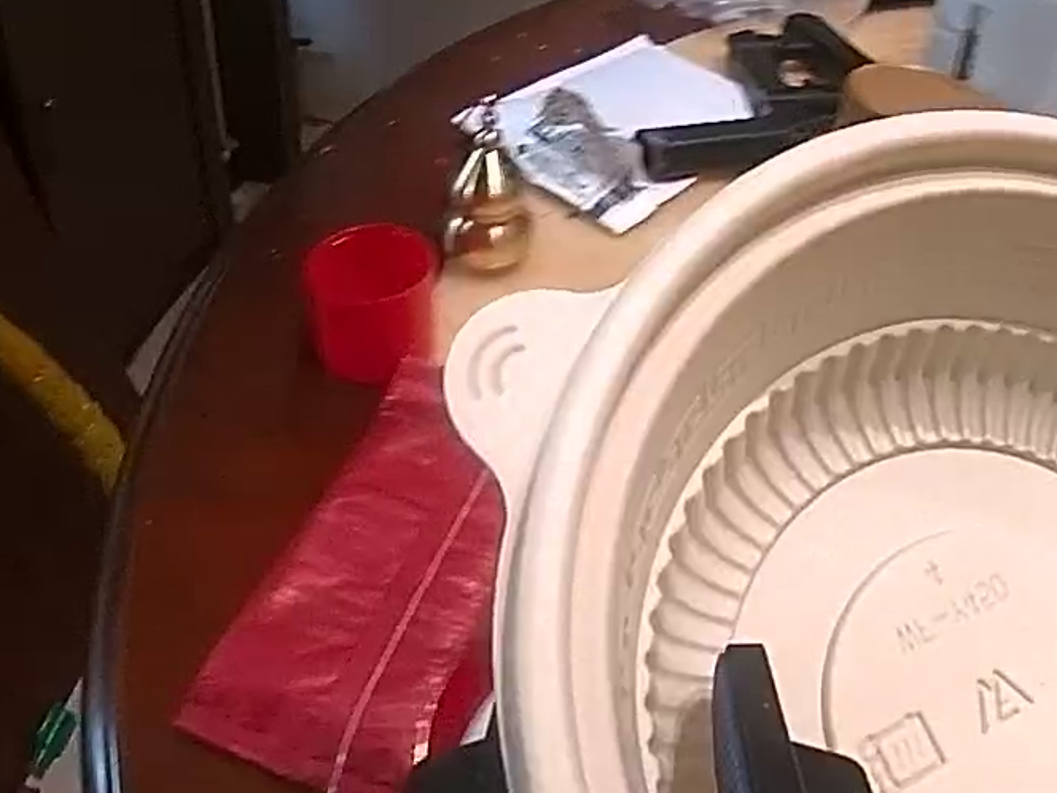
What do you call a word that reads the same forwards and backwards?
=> It's called a palindrome.
How far is the red cup at pixel x=363, y=293 from where the picture was taken? Use centimeters.
=> 39.3 cm.
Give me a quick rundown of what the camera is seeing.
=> A large cream container with a ribbed inner wall fills the right side, with black gripper fingers at the bottom edge. Behind it is a dark brown table with a red cup, a flat red pouch or cloth, a shiny gold object and some white paper. The area left of the table is mostly dark.
To pick up the red cup at pixel x=363, y=293, how wide is it across? Use centimeters.
=> 5.2 cm.
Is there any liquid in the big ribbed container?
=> No, none visible.
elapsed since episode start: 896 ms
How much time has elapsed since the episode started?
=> 896 ms have elapsed since the episode started.
